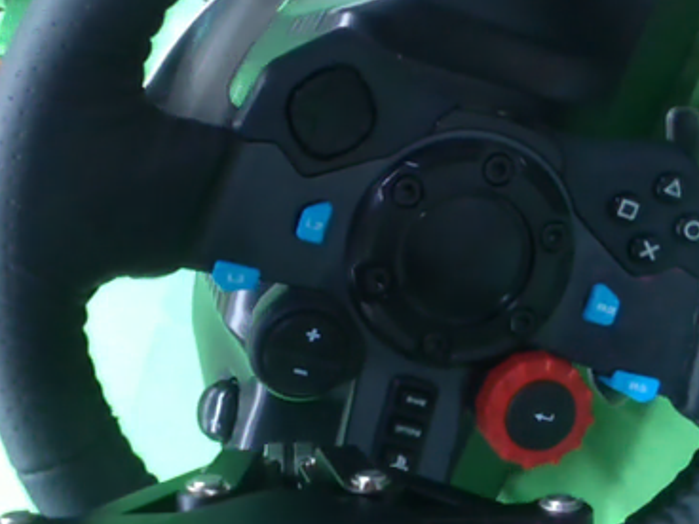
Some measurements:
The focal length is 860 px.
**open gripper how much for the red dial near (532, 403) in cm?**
3.5

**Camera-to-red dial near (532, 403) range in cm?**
26.0

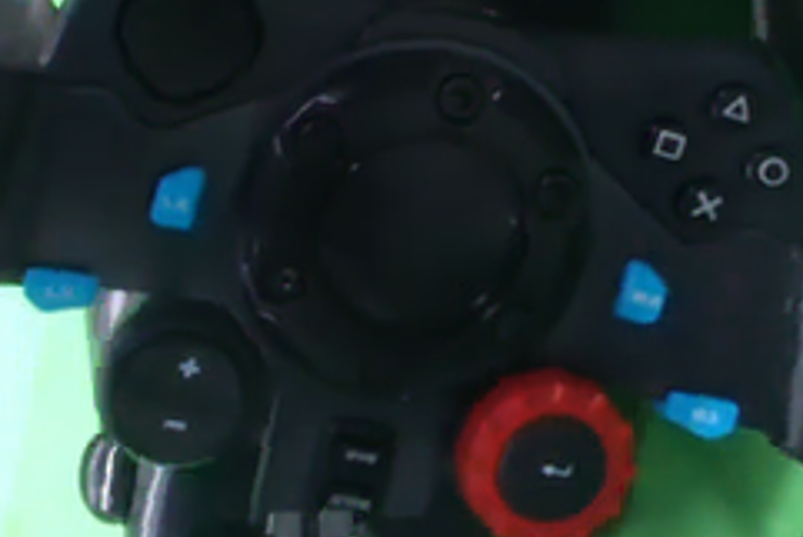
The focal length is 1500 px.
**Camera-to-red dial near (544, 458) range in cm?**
29.6

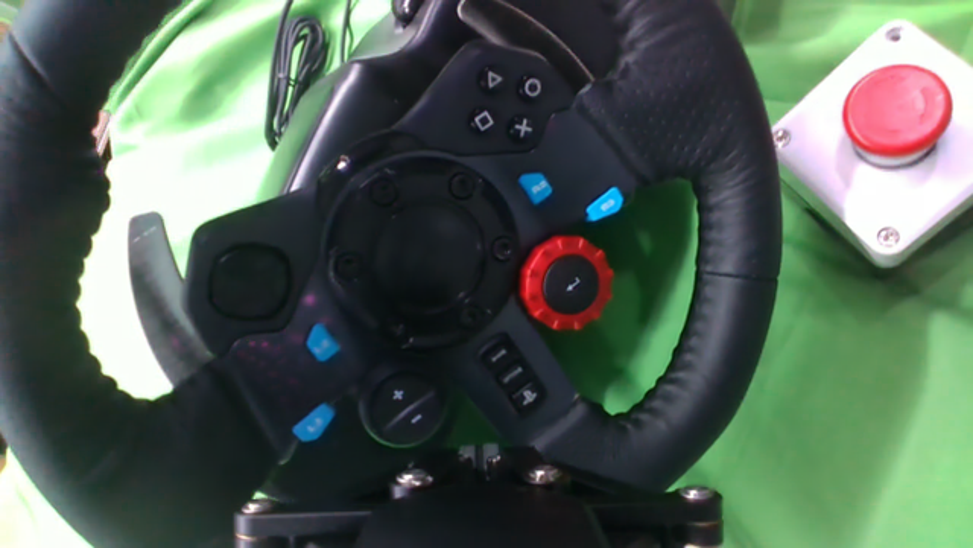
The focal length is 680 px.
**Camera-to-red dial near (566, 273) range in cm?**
25.8

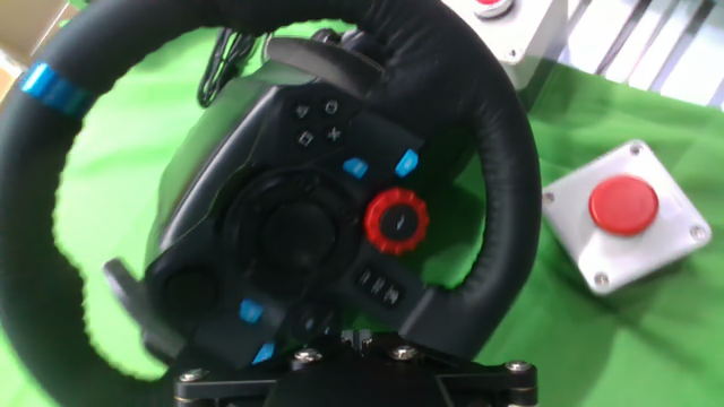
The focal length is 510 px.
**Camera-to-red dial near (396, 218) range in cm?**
28.0

